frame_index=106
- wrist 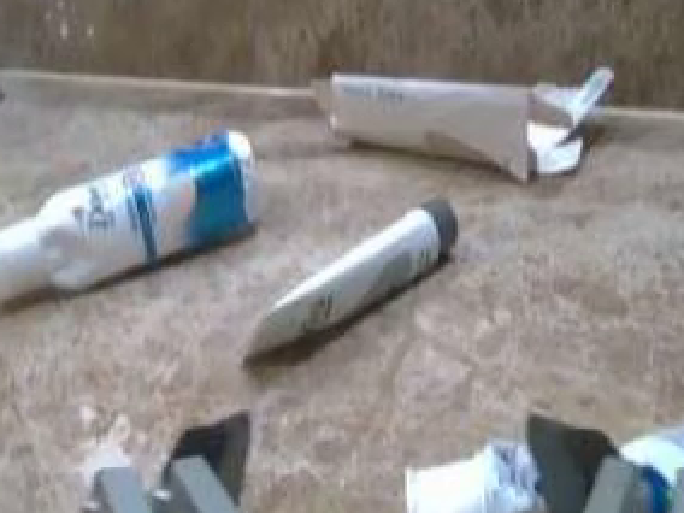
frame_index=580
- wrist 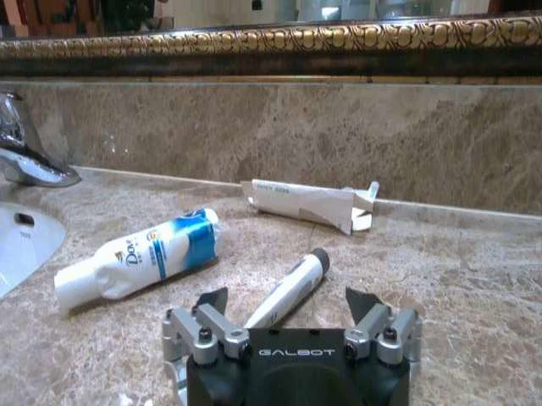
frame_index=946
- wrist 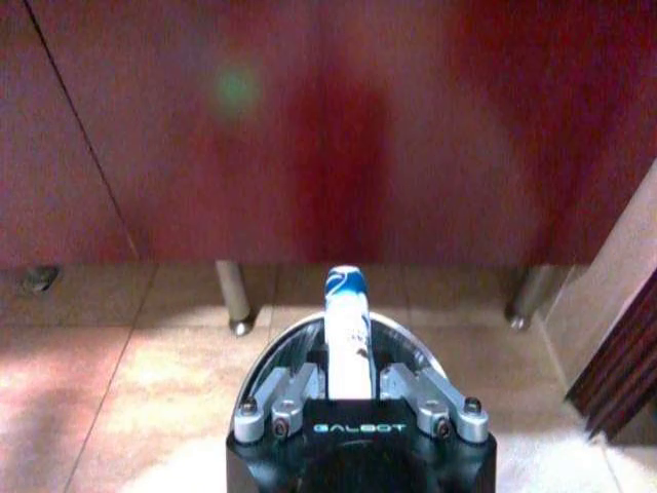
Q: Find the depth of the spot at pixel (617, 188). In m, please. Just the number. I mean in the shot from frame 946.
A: 0.461
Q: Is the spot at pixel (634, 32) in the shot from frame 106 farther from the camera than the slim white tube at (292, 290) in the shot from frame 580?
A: Yes
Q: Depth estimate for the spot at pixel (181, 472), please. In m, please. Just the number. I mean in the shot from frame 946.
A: 0.542
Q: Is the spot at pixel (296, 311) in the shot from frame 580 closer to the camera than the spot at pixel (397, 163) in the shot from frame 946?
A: Yes
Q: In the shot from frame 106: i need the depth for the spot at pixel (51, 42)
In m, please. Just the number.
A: 0.690
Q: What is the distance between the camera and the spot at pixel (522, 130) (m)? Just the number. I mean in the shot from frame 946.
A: 0.419
